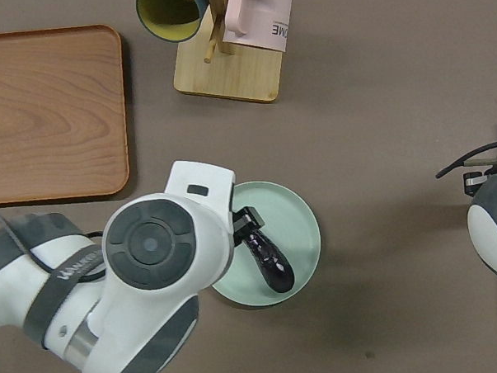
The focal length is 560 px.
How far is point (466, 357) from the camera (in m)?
0.840
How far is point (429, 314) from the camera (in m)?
0.843
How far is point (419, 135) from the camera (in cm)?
87.1
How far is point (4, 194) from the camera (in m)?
0.847
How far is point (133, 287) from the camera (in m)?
0.437
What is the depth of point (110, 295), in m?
0.432
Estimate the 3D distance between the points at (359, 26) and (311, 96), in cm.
13.4
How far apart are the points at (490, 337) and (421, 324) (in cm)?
10.5
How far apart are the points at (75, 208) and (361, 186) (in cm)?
43.4
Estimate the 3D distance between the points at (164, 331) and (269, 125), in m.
0.487
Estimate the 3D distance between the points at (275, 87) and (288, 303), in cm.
33.0
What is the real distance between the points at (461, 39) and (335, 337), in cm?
50.1
